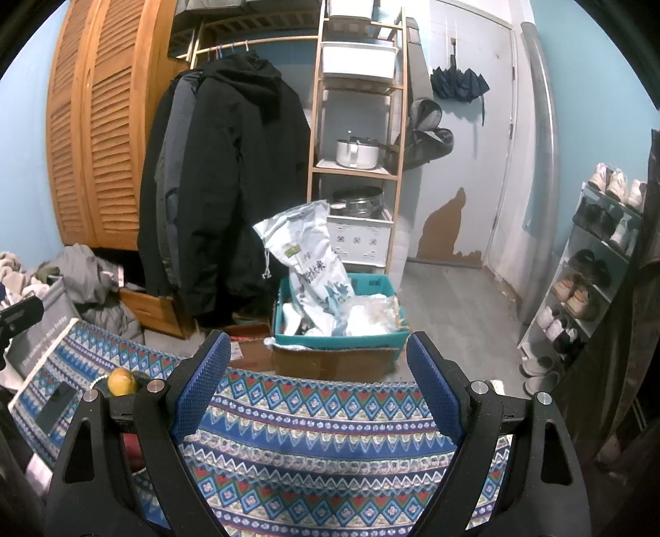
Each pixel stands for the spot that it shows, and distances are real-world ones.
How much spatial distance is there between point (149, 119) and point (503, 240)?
6.817 feet

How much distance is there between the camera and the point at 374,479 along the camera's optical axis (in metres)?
0.301

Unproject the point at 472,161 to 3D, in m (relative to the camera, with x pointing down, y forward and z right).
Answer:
(-0.698, 1.355, 1.011)

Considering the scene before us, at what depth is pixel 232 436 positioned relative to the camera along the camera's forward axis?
343mm

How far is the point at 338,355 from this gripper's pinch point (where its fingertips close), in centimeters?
54.6

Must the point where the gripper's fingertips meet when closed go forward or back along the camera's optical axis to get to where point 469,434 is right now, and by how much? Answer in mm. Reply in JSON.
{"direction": "back", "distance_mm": 78}

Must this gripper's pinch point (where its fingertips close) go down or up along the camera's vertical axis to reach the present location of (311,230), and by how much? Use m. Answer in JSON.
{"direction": "up", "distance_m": 0.138}

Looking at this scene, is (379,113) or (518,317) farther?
(518,317)

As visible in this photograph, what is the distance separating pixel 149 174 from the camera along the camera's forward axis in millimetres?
587

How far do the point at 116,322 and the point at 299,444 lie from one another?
0.930 m

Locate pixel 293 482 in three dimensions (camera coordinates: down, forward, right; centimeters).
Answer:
(33.8, 29.4, -4.1)

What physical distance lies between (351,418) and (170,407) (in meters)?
0.425

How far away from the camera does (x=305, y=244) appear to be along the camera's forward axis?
691 millimetres

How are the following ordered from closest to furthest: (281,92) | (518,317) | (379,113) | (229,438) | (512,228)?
(229,438), (281,92), (379,113), (518,317), (512,228)

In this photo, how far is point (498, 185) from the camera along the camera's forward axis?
4.588 ft

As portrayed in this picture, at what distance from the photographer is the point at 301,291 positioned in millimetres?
678

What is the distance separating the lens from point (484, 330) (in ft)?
3.686

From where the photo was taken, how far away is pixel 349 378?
0.701 meters

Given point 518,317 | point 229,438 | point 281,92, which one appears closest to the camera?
point 229,438

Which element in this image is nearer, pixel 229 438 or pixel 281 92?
pixel 229 438

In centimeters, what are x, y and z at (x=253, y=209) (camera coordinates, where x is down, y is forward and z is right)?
(-15.1, 64.5, -17.3)

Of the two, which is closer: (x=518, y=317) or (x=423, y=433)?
(x=423, y=433)

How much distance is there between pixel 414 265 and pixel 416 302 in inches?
17.25

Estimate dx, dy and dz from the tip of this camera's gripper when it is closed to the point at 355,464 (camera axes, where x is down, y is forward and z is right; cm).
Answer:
(29.2, 19.8, 6.0)

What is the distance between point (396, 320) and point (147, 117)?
3.045 feet

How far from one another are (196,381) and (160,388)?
0.53 inches

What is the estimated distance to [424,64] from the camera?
625mm
